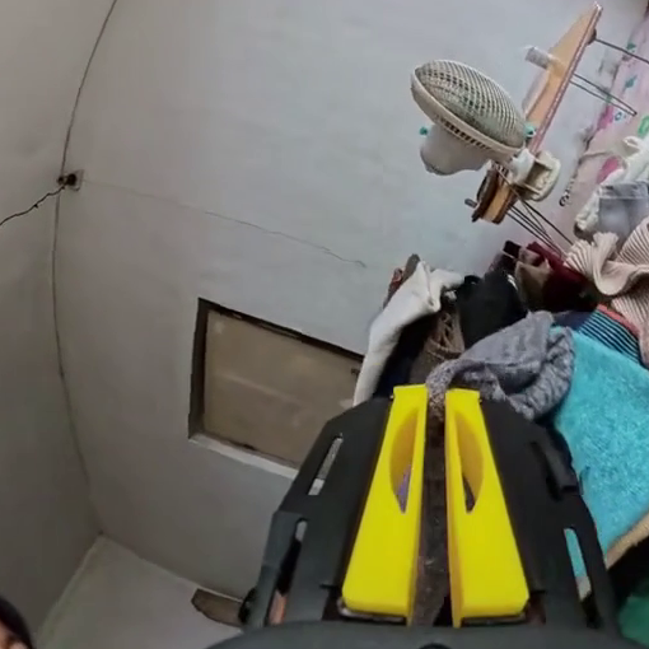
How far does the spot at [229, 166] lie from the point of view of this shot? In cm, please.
Approximately 200.3 cm

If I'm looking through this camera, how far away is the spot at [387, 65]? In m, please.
Approximately 1.658 m

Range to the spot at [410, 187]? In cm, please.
Approximately 188.5 cm

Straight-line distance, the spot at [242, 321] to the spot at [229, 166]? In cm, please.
Approximately 98.9 cm

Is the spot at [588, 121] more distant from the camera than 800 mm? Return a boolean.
True

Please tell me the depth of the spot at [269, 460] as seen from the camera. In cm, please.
Approximately 280.2 cm

